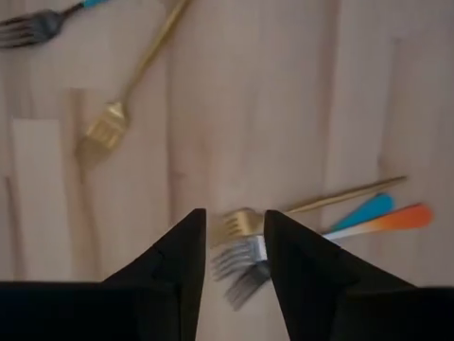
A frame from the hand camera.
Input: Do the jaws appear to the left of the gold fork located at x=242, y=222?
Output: yes
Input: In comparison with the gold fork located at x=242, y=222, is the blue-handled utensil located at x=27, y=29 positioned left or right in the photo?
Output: left
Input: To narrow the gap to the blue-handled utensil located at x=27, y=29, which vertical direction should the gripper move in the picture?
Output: up
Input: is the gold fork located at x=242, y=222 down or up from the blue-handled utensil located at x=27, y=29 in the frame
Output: down
